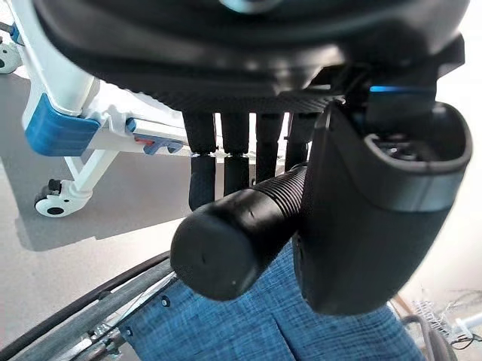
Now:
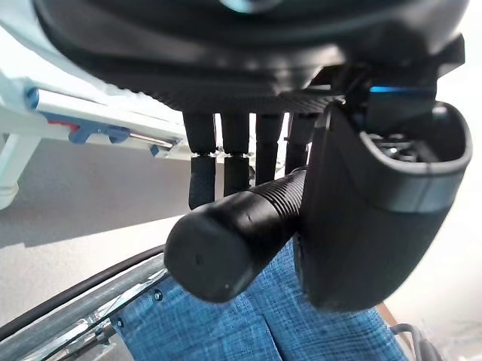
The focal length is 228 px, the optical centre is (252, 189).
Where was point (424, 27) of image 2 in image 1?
on the gripper
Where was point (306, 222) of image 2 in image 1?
on the gripper
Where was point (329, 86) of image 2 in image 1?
on the gripper
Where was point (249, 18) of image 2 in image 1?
on the gripper
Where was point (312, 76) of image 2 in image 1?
on the gripper
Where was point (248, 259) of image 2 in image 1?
on the gripper
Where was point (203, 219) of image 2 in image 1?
on the gripper
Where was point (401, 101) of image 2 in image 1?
on the gripper
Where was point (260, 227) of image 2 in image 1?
on the gripper
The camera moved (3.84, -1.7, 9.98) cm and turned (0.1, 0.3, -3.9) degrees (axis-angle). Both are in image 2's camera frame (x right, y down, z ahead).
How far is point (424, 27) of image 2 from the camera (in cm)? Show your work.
Match in image 1: it moves with the camera, so can't triangulate
Depth by eye ≈ 3.6 cm
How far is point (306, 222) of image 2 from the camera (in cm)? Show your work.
Match in image 1: it moves with the camera, so can't triangulate
Depth by eye ≈ 6.9 cm
